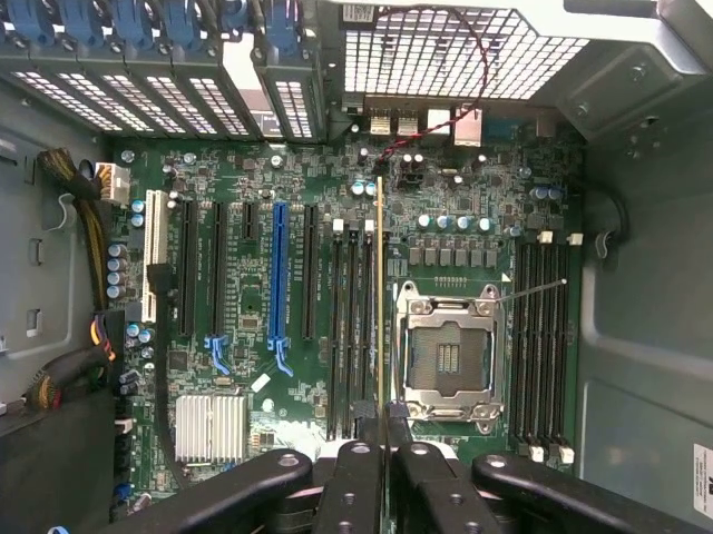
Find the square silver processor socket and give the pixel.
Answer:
(447, 356)

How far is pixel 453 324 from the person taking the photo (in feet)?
0.978

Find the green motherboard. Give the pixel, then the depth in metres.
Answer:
[277, 167], 0.298 metres

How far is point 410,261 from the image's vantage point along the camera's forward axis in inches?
11.58

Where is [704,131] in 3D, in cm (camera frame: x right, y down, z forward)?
(16.3, -6.6, 20.2)

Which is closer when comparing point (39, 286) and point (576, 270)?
point (39, 286)

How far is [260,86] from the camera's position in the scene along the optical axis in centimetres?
21.2

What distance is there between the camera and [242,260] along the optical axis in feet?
0.978

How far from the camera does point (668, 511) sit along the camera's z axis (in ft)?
0.720

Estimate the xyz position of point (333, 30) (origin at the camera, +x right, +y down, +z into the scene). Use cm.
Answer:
(-1.0, -10.9, 19.6)

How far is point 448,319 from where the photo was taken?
0.969ft

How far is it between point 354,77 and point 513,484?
0.218m

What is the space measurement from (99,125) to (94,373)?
0.507ft

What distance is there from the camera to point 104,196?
0.270 meters

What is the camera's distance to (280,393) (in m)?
0.298

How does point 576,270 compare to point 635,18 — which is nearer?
point 635,18

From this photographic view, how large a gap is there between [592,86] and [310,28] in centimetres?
14.3

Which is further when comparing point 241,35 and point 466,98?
point 466,98
